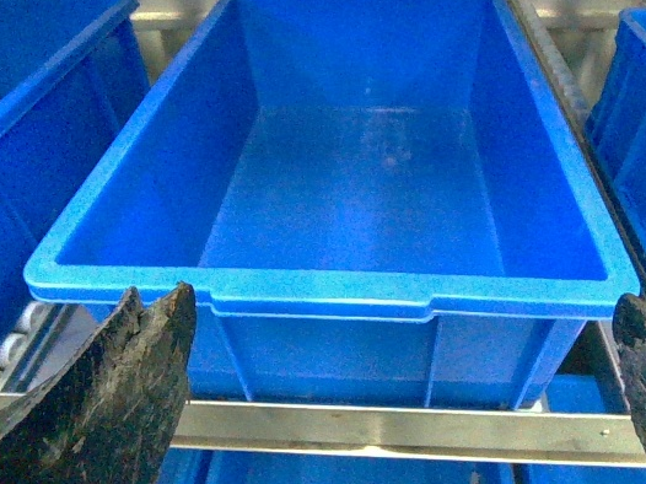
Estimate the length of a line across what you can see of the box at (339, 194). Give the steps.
True size ≈ 34.3 cm
Edge pixels: (82, 187), (604, 202)
Apparent size = √((604 − 82)² + (202 − 187)²) = 522 px
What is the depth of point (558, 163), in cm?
35.3
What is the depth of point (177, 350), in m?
0.089
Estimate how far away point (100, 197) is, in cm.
32.2
